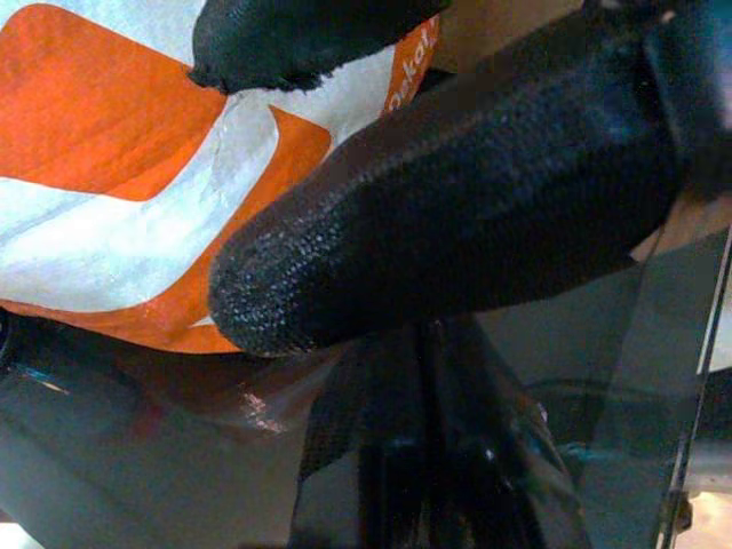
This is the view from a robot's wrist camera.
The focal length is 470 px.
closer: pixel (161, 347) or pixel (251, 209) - Pixel (251, 209).
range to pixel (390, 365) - 0.067 metres.
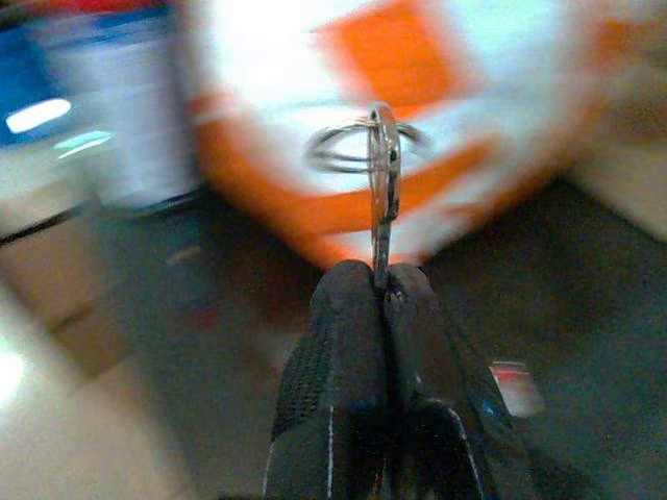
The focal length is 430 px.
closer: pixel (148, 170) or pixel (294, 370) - Pixel (294, 370).
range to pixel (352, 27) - 0.194 metres.
